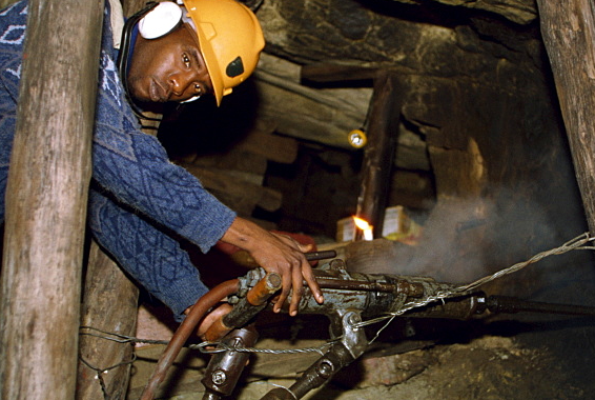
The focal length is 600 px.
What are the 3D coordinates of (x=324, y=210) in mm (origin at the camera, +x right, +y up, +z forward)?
(350, -133, 7610)

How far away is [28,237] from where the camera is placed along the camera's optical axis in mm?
1740

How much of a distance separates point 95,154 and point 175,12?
0.82 m

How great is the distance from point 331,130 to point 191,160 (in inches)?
51.5

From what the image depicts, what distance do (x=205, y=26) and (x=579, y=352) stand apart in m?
2.70

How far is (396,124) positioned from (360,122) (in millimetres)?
845

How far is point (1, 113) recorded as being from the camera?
7.79 feet

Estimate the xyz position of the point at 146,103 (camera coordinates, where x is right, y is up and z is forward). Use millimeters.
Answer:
(-672, 428, 2898)

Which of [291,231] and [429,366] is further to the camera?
[291,231]

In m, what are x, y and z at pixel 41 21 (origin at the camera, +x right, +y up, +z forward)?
(-0.72, 0.50, 1.89)

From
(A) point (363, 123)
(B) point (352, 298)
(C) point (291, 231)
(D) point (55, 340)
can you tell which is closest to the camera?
(D) point (55, 340)

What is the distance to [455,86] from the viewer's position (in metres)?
4.75

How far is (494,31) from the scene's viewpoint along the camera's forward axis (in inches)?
154

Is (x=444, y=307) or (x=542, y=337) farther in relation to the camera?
(x=542, y=337)

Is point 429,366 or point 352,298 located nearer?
point 352,298

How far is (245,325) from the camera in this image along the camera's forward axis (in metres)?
2.48

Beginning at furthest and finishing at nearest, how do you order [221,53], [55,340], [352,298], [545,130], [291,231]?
[291,231] → [545,130] → [221,53] → [352,298] → [55,340]

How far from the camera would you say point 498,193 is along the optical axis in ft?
14.5

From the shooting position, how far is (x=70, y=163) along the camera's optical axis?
1.80m

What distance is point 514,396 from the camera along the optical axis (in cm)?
336

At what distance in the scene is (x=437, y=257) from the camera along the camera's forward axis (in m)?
4.36

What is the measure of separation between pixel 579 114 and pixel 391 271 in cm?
188

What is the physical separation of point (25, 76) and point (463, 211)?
11.3 ft
